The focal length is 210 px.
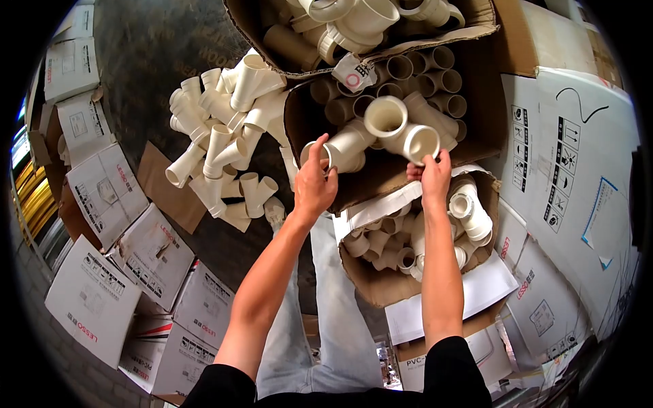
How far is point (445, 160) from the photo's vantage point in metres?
0.368

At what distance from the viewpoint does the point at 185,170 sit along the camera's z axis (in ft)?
2.139

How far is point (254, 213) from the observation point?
2.952 feet

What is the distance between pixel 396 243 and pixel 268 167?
62.3cm

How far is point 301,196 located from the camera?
39.7 centimetres

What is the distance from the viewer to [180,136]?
29.44 inches

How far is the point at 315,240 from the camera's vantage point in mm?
742

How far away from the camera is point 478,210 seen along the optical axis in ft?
1.435

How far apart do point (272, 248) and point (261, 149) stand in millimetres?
560

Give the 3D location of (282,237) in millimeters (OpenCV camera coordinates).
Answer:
(-82, 68, 368)

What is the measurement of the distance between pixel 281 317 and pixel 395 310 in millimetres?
415

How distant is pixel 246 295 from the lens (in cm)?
30.3

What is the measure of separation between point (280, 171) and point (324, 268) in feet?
1.542

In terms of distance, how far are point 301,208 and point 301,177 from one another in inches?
2.33

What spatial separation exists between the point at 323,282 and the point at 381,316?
0.324 m

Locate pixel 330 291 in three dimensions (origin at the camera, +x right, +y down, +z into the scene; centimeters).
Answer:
(1.0, 24.8, 53.0)

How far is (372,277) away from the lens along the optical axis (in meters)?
0.799

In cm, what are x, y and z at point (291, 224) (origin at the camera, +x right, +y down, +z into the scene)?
(-6.5, 4.6, 37.9)
